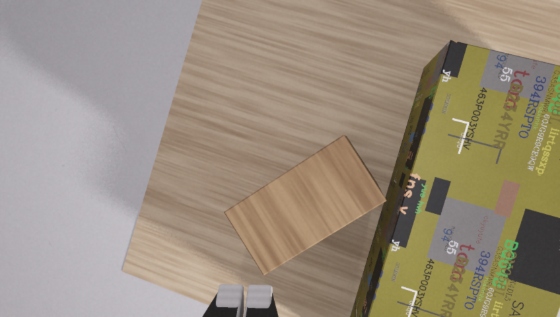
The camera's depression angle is 80°.
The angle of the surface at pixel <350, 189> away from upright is 90°.
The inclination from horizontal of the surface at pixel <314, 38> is 0°.
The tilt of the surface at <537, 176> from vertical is 90°.
